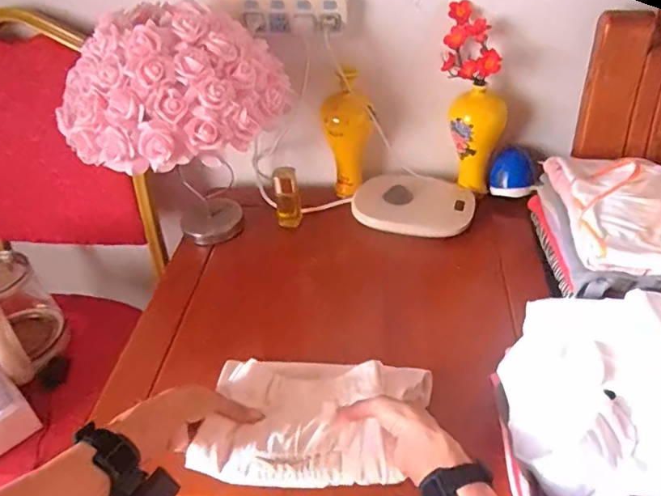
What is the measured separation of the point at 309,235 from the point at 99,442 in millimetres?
551

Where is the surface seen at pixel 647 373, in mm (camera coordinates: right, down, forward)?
(303, 120, 481)

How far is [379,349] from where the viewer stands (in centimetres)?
80.8

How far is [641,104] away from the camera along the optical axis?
2.706 feet

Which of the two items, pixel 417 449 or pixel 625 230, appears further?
pixel 625 230

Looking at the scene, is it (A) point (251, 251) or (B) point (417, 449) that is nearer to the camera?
(B) point (417, 449)

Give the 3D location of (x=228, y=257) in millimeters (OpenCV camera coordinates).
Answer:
(-180, 17, 922)

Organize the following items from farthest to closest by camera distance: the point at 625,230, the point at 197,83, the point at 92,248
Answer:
the point at 92,248 > the point at 197,83 > the point at 625,230

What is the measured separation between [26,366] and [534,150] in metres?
0.975

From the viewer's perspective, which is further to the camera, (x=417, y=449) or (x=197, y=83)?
(x=197, y=83)

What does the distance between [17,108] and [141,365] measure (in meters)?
0.700

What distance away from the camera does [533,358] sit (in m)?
0.543

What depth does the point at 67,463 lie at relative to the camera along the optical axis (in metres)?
0.443

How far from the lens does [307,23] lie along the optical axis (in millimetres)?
885

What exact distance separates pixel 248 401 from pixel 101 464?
180 mm

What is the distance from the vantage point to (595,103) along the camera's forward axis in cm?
84.2

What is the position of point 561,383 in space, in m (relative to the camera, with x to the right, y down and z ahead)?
(0.229, 0.134, 0.502)

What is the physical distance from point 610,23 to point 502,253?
0.389 m

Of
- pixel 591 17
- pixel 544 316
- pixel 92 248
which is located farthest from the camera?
pixel 92 248

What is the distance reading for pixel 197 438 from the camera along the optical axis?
22.44 inches

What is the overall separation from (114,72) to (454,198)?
0.589 meters

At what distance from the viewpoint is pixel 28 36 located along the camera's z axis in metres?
0.977

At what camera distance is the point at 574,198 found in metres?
0.690
